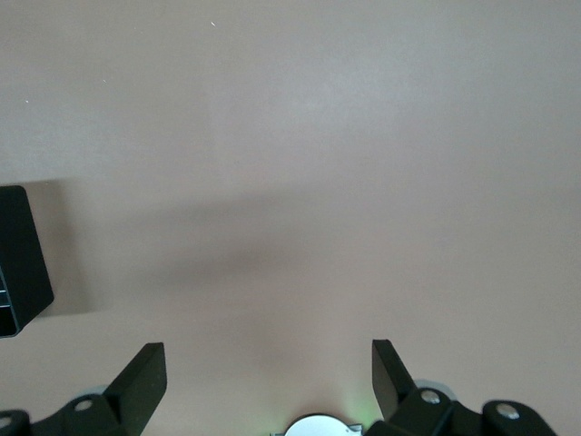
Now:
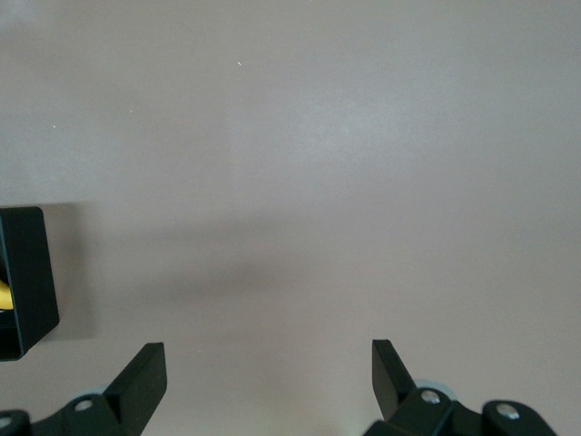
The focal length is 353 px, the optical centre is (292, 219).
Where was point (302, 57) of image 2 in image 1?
[278, 13]
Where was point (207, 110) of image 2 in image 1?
[183, 76]
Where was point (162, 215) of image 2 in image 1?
[146, 188]
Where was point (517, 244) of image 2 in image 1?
[507, 199]
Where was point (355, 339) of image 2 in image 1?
[347, 301]
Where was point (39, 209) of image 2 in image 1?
[21, 188]
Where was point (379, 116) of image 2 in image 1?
[362, 73]
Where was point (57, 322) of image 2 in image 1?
[52, 300]
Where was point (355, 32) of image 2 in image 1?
out of view
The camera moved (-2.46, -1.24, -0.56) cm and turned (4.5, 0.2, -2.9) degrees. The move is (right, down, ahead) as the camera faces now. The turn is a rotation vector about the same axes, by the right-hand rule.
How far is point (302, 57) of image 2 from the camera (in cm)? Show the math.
Match in image 1: (278, 13)
Lens distortion: small
Without the rotation = (278, 13) rotated by (-4.5, -0.2, 2.9) degrees = (287, 48)
Parallax in x = 287 - 302 = -15 px
Pixels from centre = 287 - 292 = -5 px
Depth = (focal length × move right - pixels from centre × move ahead) / parallax = (353 × (-2.46) - (-5) × (-0.56)) / (-15) = (-868.38 - 2.8) / (-15) = -871.18 / (-15) = 58.1 cm
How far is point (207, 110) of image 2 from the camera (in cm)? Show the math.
Match in image 1: (183, 76)
Lens distortion: small
Without the rotation = (183, 76) rotated by (-4.5, -0.2, 2.9) degrees = (191, 102)
Parallax in x = 191 - 207 = -16 px
Pixels from centre = 191 - 292 = -101 px
Depth = (focal length × move right - pixels from centre × move ahead) / parallax = (353 × (-2.46) - (-101) × (-0.56)) / (-16) = (-868.38 - 56.56) / (-16) = -924.94 / (-16) = 57.8 cm
